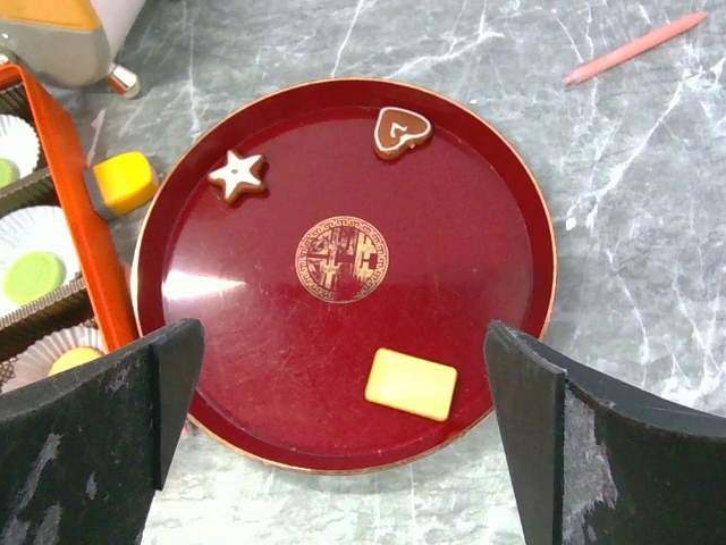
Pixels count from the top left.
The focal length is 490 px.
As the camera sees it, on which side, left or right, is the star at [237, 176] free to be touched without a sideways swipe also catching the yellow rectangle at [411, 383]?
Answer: left
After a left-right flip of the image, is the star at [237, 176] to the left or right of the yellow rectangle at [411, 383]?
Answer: right
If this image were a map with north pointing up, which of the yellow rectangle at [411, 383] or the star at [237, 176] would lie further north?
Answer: the star
